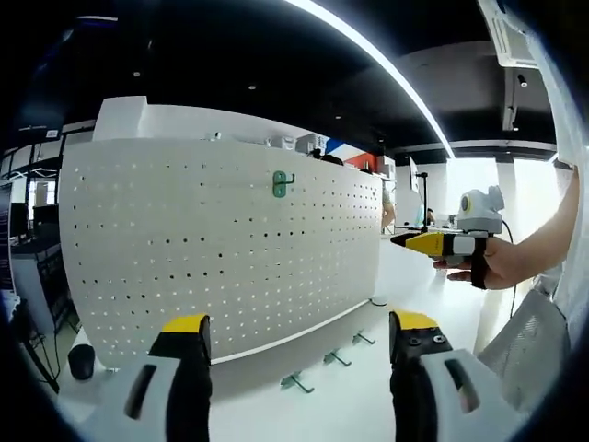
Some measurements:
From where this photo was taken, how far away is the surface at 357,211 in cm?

It's roughly 45.8 cm from the lens.

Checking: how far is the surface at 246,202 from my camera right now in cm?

Roughly 28.9 cm from the viewpoint.

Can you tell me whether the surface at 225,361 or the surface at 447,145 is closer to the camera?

the surface at 225,361

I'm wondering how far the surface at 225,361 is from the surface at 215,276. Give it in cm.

The distance is about 17.3 cm.

